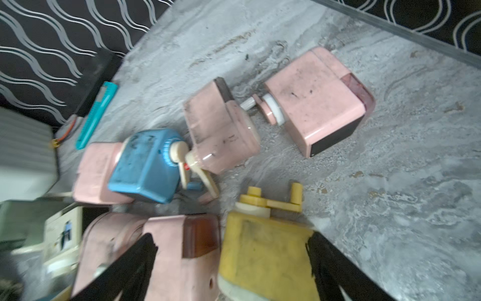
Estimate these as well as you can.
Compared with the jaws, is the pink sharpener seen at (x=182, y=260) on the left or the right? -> Left
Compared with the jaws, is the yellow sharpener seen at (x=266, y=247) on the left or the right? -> Right
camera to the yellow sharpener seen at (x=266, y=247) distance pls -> 13.2 cm
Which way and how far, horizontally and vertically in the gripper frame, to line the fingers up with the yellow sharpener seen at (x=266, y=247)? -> 2.4 cm to the right / 3.6 cm down
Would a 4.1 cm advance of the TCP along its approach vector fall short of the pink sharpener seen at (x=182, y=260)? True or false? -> False
